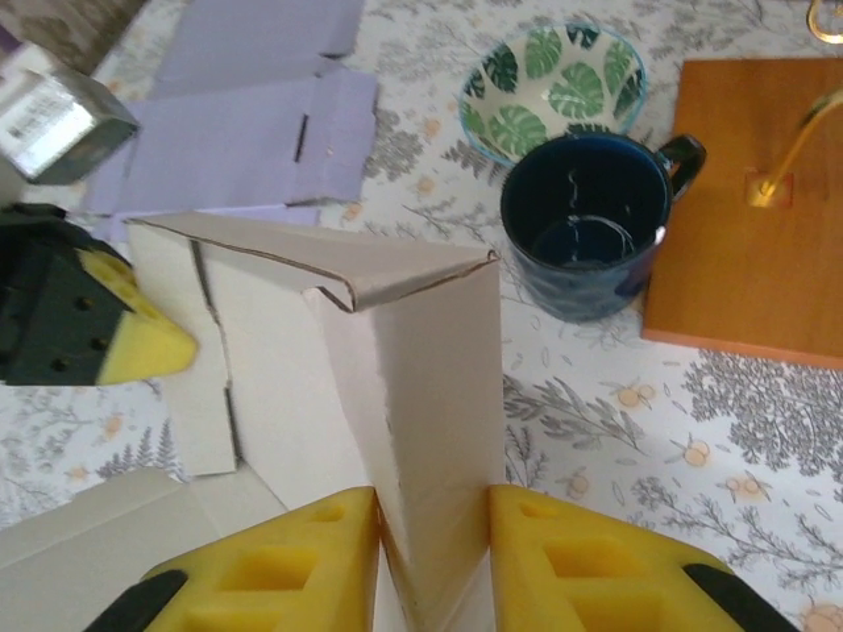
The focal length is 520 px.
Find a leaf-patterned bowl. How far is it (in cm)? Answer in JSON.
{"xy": [553, 79], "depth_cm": 38.6}
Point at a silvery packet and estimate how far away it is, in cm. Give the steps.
Pixel: (59, 119)
Edges: (9, 161), (88, 78)
Span in pixels = √((88 − 9)² + (161 − 78)²) = 115 px
True span ≈ 4.4 cm
Distance = focal length × true span / span in pixels = 520 × 4.4 / 115 = 19.9 cm
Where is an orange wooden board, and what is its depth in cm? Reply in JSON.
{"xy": [758, 224], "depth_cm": 31.1}
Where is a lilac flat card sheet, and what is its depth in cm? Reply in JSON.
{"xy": [250, 105], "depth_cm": 50.3}
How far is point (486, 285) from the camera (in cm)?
8.5
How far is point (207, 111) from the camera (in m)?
0.519
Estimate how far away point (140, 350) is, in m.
0.219
